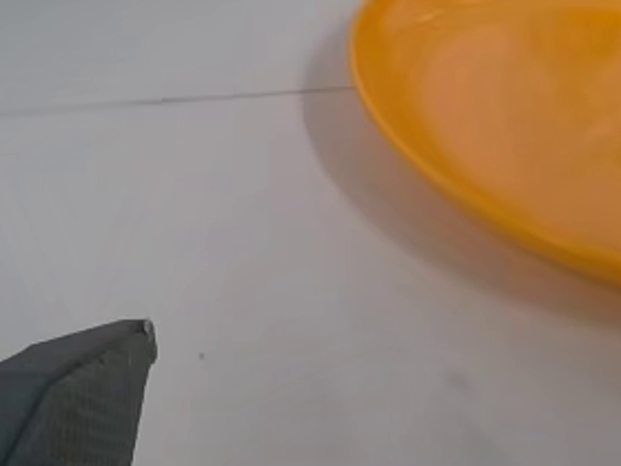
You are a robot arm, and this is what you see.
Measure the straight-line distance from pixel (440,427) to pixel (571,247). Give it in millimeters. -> 55 mm
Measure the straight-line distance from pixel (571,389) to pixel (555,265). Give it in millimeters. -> 40 mm
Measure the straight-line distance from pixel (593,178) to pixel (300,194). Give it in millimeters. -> 81 mm
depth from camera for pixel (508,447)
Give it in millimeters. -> The depth is 178 mm.
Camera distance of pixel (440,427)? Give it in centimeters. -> Roughly 18.2 cm from the viewpoint.
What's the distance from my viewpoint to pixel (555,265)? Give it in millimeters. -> I'd estimate 219 mm.
